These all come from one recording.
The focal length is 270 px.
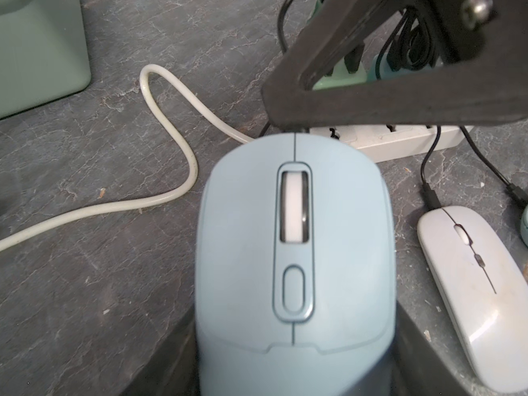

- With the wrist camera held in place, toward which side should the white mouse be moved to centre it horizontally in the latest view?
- Left.
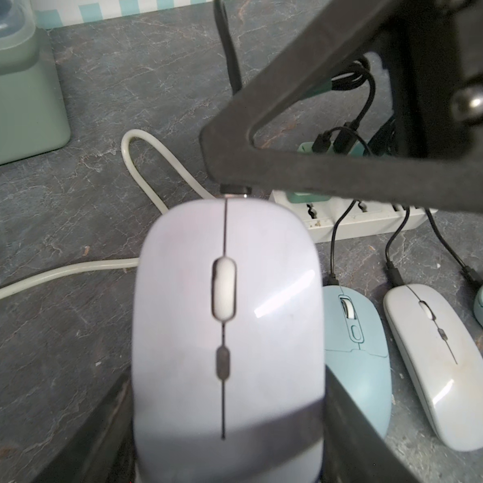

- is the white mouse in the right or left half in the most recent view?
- Right.
